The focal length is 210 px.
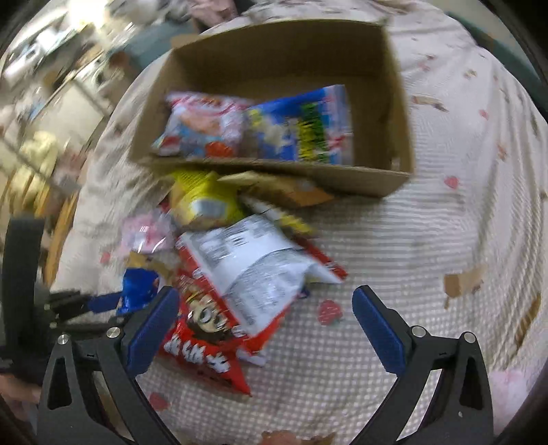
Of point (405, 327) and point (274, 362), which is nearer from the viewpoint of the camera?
point (405, 327)

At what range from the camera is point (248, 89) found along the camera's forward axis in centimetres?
27.0

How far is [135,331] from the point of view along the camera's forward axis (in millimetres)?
65

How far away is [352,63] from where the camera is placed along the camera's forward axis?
194 millimetres

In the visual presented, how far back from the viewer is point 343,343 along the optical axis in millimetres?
155

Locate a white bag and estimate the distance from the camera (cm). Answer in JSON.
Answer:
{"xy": [253, 267], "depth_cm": 13.4}

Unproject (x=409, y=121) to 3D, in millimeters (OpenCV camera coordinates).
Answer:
(108, -80, 117)

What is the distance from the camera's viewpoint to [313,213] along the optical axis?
0.207 meters

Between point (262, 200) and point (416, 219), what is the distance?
159 mm

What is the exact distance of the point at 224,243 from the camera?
146 mm

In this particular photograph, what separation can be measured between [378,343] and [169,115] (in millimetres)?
319

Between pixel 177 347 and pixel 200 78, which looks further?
pixel 200 78

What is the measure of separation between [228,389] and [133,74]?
2.195 feet

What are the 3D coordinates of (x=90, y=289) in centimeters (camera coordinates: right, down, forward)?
(-25.4, 9.1, 21.7)

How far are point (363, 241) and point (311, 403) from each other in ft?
0.525

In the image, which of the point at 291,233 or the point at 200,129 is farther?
the point at 200,129

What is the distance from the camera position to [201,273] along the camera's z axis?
0.461 feet

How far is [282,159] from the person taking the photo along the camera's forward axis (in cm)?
19.8
